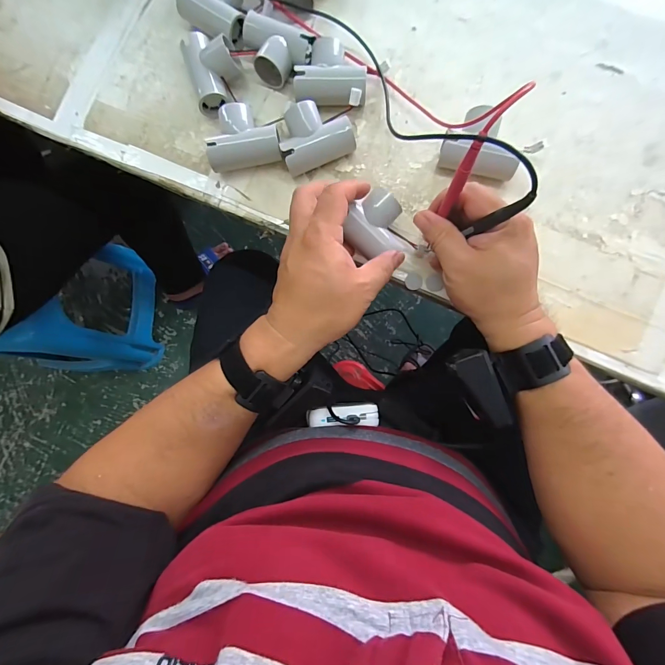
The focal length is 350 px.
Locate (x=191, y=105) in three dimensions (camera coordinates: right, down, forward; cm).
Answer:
(-16.0, -25.7, 39.1)

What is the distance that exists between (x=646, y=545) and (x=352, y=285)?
0.268 metres

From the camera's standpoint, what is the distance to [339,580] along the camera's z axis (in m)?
0.198

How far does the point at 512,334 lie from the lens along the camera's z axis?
282 millimetres

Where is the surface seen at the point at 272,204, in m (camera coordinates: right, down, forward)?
(-0.065, -0.139, 0.375)

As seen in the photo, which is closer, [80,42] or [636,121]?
[636,121]

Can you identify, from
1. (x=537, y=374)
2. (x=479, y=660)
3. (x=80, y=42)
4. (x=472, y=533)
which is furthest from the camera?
(x=80, y=42)

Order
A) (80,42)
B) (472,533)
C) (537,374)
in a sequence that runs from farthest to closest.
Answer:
(80,42), (537,374), (472,533)

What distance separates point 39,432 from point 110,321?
0.418 m

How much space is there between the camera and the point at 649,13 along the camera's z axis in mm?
359

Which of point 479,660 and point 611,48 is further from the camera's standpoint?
point 611,48

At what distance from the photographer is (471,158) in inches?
9.60

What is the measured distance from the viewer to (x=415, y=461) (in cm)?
29.7

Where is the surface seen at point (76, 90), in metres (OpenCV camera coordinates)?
(-0.299, -0.283, 0.403)

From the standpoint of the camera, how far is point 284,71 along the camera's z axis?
35.8cm

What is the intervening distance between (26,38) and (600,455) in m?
0.732

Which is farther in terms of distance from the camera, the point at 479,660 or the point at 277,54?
the point at 277,54

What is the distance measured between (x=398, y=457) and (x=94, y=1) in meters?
0.617

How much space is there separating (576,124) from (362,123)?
222 millimetres

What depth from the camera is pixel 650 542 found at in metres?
0.231

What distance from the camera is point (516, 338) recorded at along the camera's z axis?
0.282 m

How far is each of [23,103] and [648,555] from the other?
2.374 ft

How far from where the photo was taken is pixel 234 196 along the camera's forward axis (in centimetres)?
37.7
